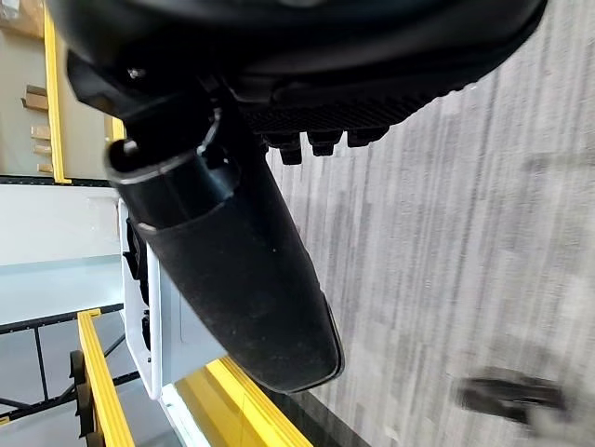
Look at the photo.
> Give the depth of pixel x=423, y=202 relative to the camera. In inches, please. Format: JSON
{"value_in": 26.8}
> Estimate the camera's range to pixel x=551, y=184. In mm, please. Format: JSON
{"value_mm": 496}
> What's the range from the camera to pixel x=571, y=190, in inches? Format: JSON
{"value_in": 18.7}
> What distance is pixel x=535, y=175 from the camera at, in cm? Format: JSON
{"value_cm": 51.4}
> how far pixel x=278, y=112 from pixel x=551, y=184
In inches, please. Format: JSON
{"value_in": 24.9}
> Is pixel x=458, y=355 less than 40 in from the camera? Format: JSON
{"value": true}
